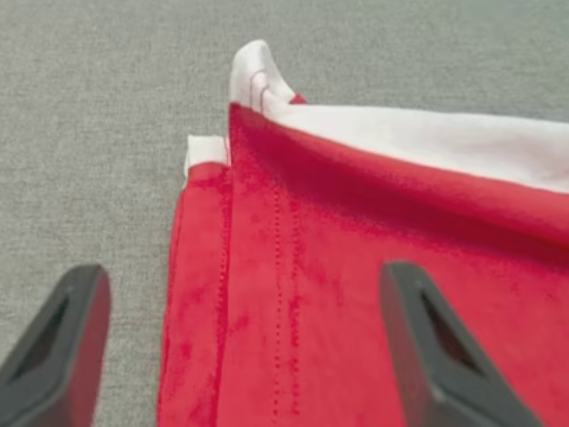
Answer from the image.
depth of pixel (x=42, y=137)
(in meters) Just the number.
0.240
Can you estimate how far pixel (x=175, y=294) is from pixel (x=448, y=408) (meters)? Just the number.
0.110
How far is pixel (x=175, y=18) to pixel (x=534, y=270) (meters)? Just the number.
0.203
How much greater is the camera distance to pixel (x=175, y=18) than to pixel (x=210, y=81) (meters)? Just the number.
0.045
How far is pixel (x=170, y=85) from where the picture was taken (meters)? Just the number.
0.266
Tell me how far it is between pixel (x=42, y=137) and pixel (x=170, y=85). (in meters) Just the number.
0.054
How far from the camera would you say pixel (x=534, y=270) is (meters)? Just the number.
0.179
